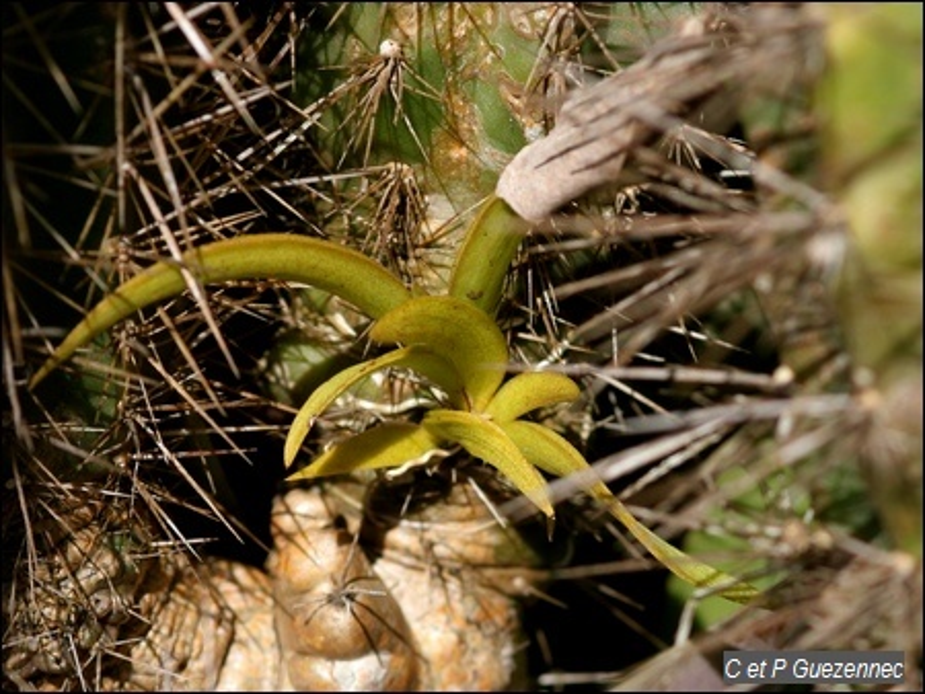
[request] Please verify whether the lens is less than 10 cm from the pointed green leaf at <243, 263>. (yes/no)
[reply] no
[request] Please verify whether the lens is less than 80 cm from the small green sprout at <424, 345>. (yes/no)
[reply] yes
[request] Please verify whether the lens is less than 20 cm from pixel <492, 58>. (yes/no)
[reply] no
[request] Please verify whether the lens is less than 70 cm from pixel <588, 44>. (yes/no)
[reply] yes
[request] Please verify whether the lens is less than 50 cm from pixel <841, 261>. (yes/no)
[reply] yes
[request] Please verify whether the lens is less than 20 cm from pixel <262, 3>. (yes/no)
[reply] no
